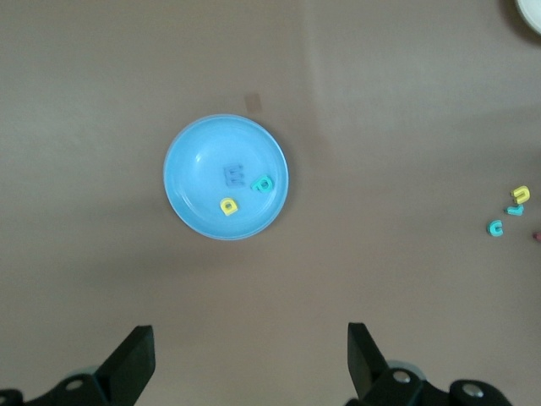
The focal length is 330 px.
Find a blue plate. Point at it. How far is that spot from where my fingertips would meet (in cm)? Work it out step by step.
Where the fingertips would meet: at (252, 330), depth ≈ 16.4 cm
Blue plate: at (226, 178), depth ≈ 54.1 cm
Forward = object depth - fingertip depth = 54.1 - 16.4 = 37.7 cm
Right of the fingertips ≈ -6.7 cm
Down from the fingertips ≈ -10.9 cm
Straight-line distance = sqrt(forward^2 + right^2 + down^2) = sqrt(37.7^2 + (-6.7)^2 + (-10.9)^2) = 39.8 cm
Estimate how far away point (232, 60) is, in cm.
51.0
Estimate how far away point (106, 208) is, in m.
0.555
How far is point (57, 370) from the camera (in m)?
0.616
